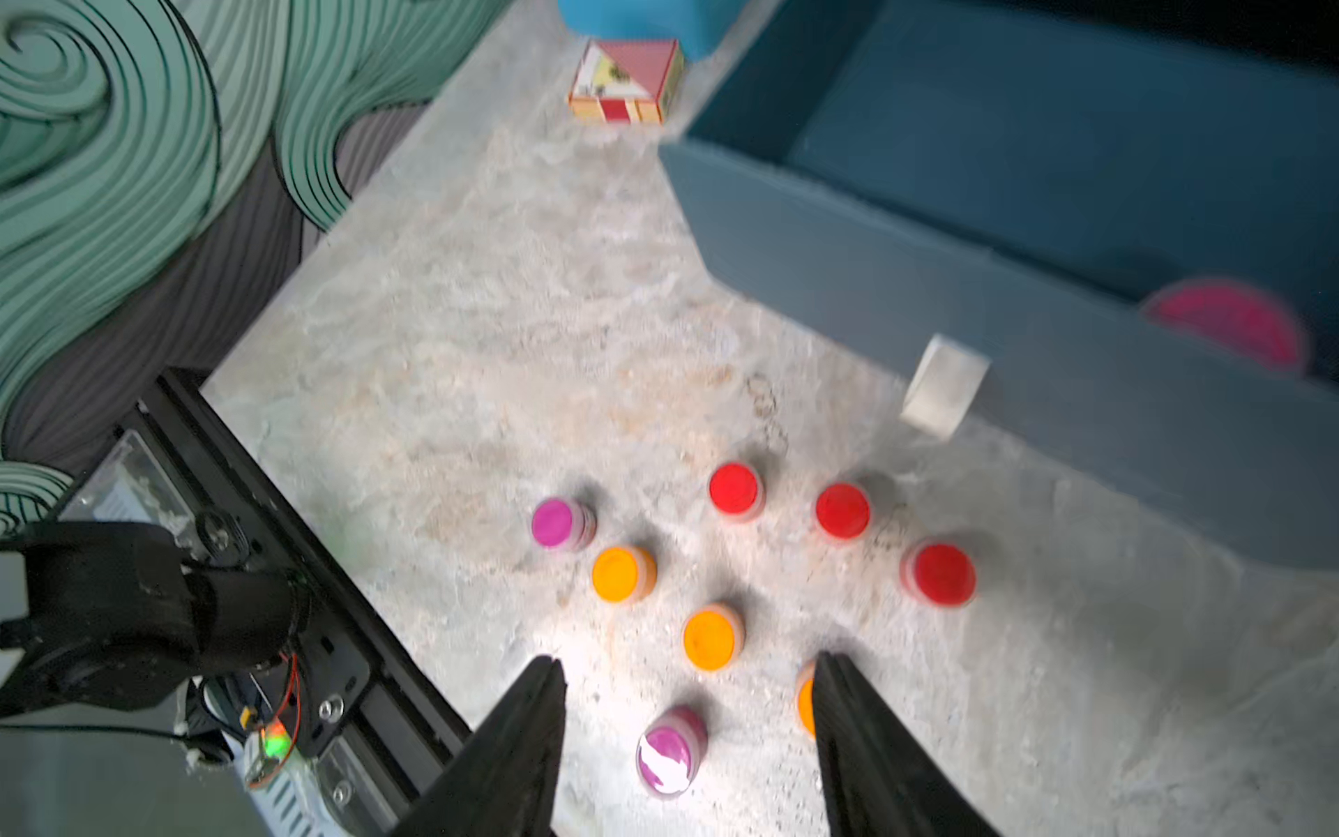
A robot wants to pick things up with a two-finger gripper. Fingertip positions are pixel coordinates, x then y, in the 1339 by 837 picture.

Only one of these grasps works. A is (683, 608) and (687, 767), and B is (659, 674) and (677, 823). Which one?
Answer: B

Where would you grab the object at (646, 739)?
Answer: [[644, 703], [713, 788]]

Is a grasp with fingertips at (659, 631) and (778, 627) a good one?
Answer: Yes

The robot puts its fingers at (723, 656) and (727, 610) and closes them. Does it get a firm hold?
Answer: No

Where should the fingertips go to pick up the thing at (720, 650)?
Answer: [[696, 589], [741, 682]]

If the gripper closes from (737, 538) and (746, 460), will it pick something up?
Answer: Yes

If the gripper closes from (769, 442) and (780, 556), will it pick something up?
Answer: No

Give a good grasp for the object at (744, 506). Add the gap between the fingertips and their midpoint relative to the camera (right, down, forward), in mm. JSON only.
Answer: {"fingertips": [[709, 525], [772, 469]], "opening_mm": 52, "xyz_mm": [40, 50, 302]}

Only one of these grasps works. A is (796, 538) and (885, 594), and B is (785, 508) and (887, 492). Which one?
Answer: B

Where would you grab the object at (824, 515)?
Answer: [[801, 492], [877, 543]]

